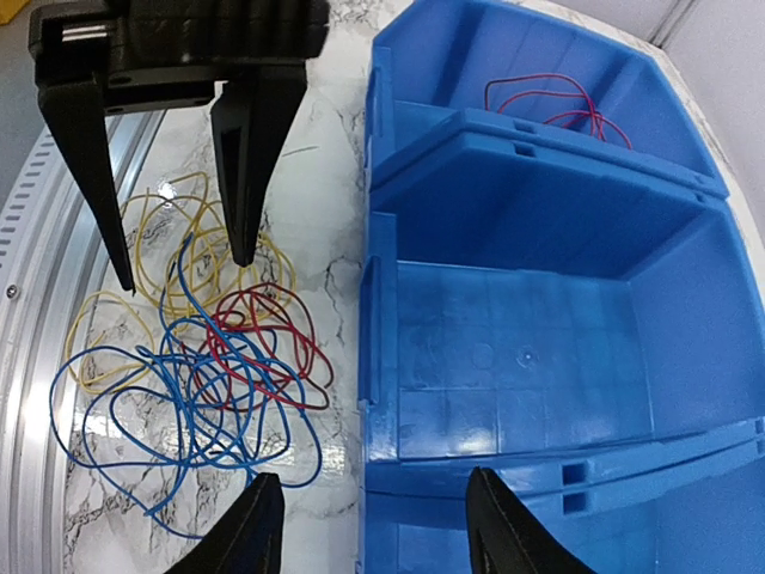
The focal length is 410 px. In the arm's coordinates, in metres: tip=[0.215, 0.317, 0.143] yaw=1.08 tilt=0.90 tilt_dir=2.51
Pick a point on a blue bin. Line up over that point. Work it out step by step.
Blue bin: at (436, 56)
Going straight down, the gripper lands at: (336, 476)
Offset right in the picture ≈ 0.064 m
Offset up in the picture ≈ 0.286 m
Picture right, in the arm's axes = (cos(yaw), sin(yaw)) = (cos(1.08), sin(1.08)) = (0.471, 0.882)
Picture up, in the arm's axes = (-sin(yaw), cos(yaw)) = (-0.882, 0.471)
Move = offset right × picture right + offset up × picture up = 0.064 × (0.471, 0.882) + 0.286 × (-0.882, 0.471) = (-0.222, 0.191) m
Goal = tip + move = (0.215, 0.317) + (-0.222, 0.191) = (-0.007, 0.508) m
Length of the move = √((-0.222)² + 0.191²) = 0.293 m
Lined up to begin with (within 0.02 m)? 0.293 ≥ 0.02, so no
